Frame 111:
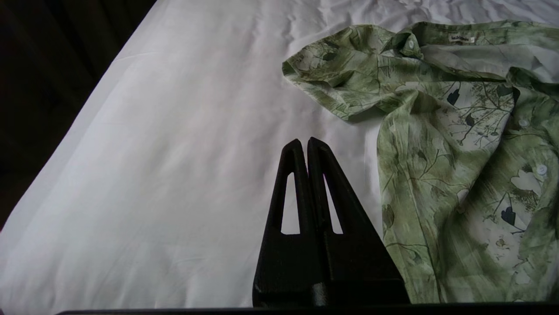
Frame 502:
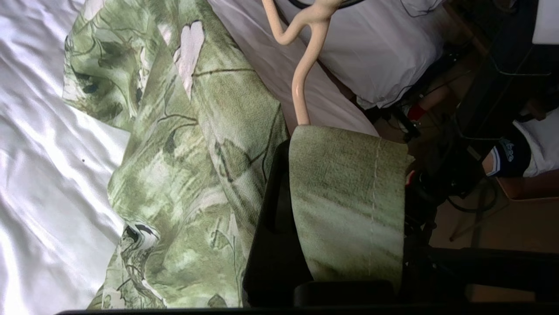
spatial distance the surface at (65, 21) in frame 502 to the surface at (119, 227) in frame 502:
35.0 centimetres
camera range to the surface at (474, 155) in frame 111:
36.7 centimetres
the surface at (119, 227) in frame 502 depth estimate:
37.1 centimetres
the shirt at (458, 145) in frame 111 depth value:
39.0 centimetres
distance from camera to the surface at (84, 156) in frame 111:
34.0 centimetres
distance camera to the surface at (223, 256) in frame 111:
30.2 centimetres
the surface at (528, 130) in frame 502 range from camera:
98.9 centimetres
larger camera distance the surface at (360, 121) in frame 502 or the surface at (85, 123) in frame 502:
The surface at (360, 121) in frame 502
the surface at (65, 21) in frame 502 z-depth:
45.4 centimetres
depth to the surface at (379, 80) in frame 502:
110.2 centimetres
